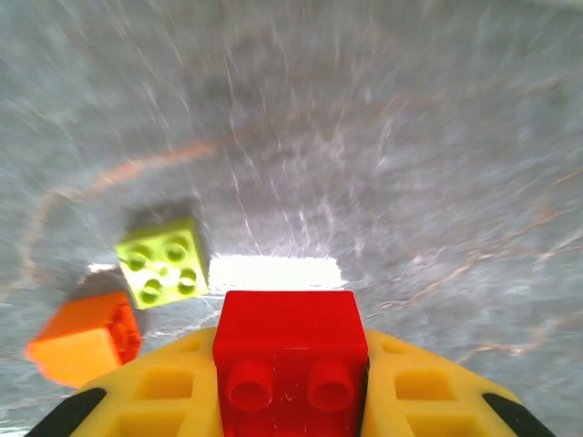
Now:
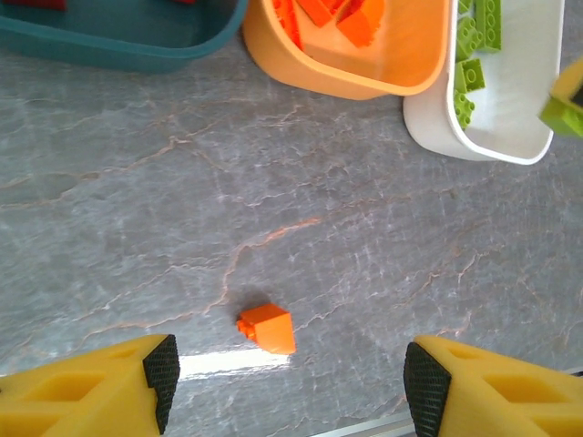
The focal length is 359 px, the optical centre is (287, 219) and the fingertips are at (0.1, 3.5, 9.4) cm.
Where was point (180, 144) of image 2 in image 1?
out of view
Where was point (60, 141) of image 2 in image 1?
out of view
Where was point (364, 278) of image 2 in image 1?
[319, 255]
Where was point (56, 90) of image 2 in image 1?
out of view
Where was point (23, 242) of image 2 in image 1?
out of view
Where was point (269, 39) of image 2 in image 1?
out of view
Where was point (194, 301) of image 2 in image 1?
out of view
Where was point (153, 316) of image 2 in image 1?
out of view
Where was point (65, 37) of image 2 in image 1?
out of view
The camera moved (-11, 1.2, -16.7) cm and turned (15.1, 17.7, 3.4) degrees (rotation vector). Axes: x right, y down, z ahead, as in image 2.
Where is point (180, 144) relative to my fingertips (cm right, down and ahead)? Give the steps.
Match in image 1: out of view, so can't triangulate
Estimated depth ≈ 25.7 cm
Right of the camera = (x - centre x) · depth / focal length = (180 - 287) · 25.7 / 359 = -7.7 cm
Down from the camera = (y - centre y) · depth / focal length = (144 - 219) · 25.7 / 359 = -5.4 cm
From the fingertips = (right, down, depth) - fingertips = (-7.7, -5.4, 25.7) - (0.1, 3.5, 9.4) = (-7.8, -8.9, 16.3) cm
Between the fingers? no
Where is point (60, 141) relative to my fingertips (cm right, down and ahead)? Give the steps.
Match in image 1: out of view, so can't triangulate
Estimated depth ≈ 22.2 cm
Right of the camera ≈ -14.2 cm
Down from the camera ≈ -4.9 cm
From the fingertips = (right, down, depth) - fingertips = (-14.2, -4.9, 22.2) - (0.1, 3.5, 9.4) = (-14.3, -8.4, 12.8) cm
Between the fingers? no
